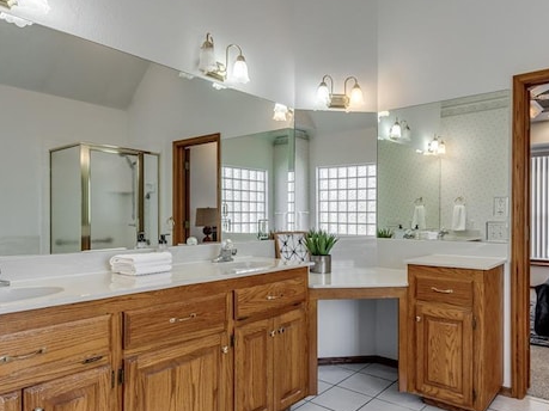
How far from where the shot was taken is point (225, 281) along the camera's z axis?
6.47 feet

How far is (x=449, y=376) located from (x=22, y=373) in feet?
7.55

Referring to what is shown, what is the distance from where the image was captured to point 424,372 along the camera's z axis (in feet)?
8.51

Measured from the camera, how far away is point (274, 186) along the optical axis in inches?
123

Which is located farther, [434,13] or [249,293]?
[434,13]

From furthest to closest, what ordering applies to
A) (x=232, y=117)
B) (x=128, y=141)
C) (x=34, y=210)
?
(x=232, y=117)
(x=128, y=141)
(x=34, y=210)

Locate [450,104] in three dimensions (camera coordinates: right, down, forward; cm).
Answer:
(129, -74, 304)

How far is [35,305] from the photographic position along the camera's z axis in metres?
1.29

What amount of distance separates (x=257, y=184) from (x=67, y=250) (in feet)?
4.74

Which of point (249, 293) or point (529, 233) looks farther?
point (529, 233)

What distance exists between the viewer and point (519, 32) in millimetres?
2768

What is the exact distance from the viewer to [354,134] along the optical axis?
333 cm

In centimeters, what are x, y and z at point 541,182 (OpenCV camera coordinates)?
(410, -35, 639)

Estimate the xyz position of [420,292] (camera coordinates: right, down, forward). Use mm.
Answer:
(931, 556, 2617)

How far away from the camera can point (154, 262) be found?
1977 millimetres

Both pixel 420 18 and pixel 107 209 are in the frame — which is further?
pixel 420 18

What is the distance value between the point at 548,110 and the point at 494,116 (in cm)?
344

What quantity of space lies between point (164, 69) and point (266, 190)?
1.13 m

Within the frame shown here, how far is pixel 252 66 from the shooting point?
2.95m

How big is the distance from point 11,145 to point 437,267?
94.1 inches

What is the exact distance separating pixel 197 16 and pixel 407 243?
2.21 metres

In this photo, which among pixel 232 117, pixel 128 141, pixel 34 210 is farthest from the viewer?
pixel 232 117

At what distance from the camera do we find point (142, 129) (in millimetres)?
2275
